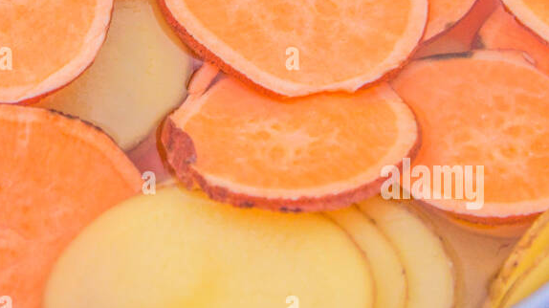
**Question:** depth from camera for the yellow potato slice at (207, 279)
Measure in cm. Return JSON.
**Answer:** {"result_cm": 38.0}

